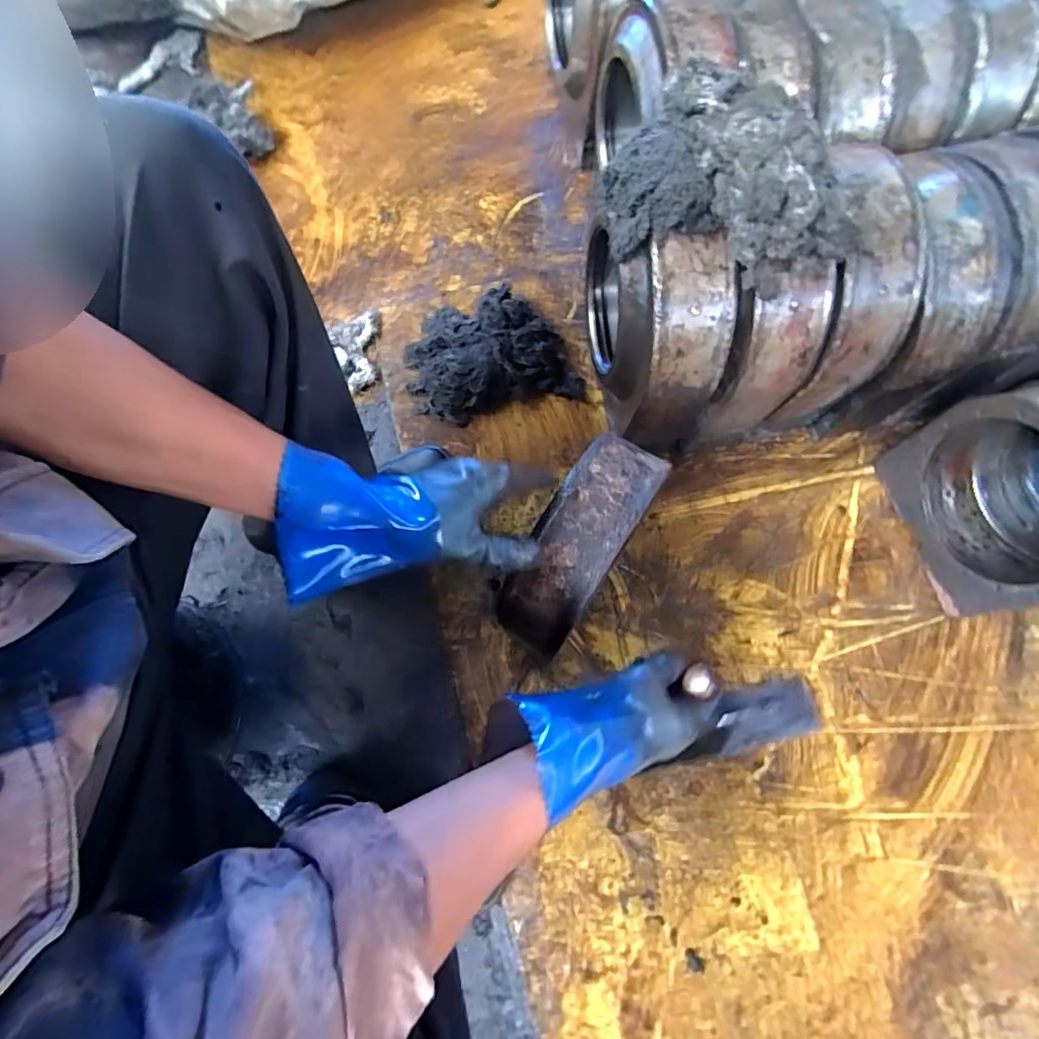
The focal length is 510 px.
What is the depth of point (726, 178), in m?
0.439
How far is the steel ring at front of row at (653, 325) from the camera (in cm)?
61.9
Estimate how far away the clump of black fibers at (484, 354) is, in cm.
80.3
